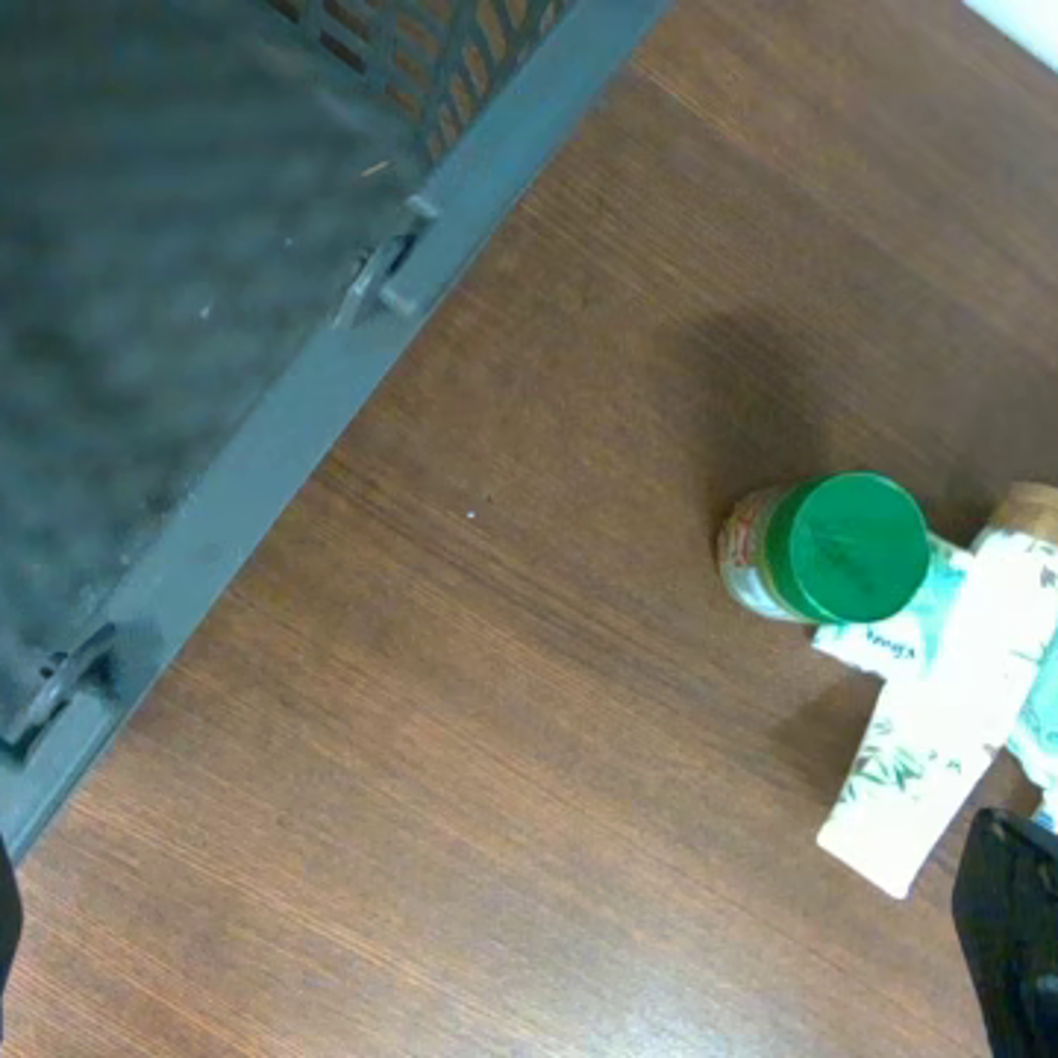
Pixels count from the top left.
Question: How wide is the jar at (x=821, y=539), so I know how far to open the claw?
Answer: 60 millimetres

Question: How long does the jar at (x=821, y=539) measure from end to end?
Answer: 95 millimetres

